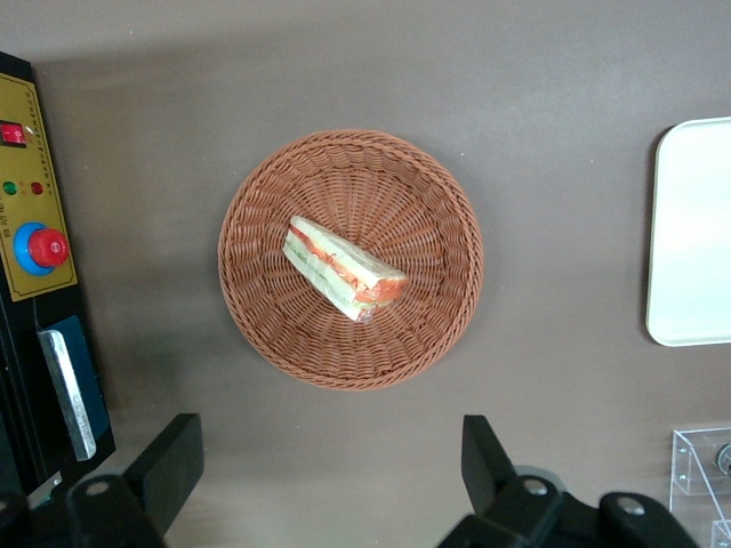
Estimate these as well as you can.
how far away is the basket at (263, 331) from the camera in this shot
Measure in centimetres. Number only.
Answer:
52.3
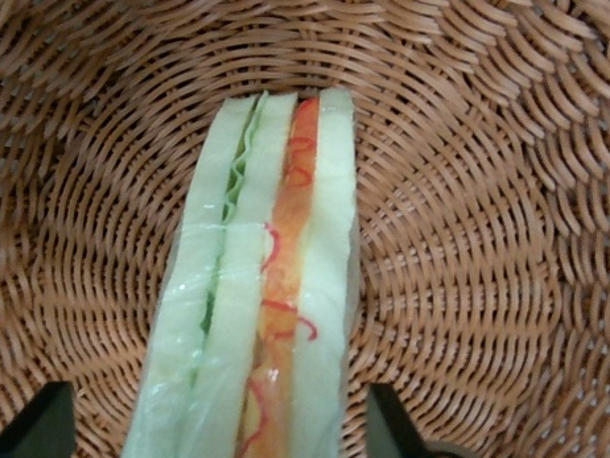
how far away is the triangular white-bread sandwich at (252, 339) from the camera in this shot
Measure in centimetres. Number only.
Answer:
12.5
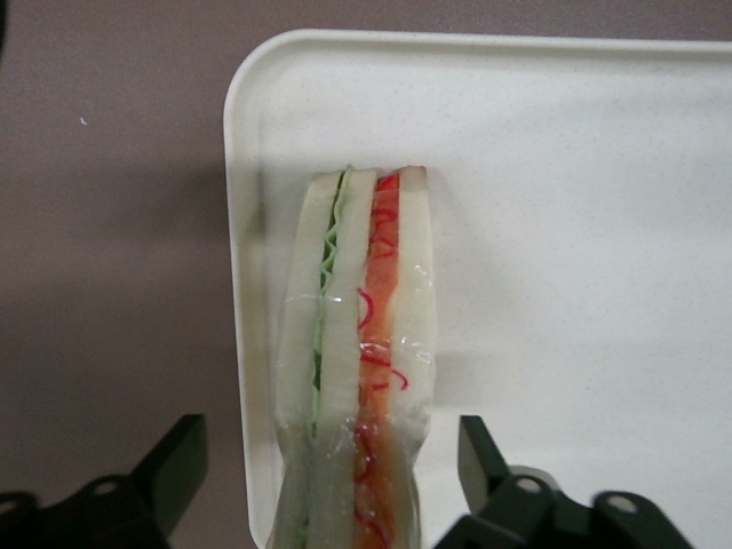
how far away is the tray at (572, 229) from the camera in this shot
Measure in centimetres. Number only.
Answer:
18.6
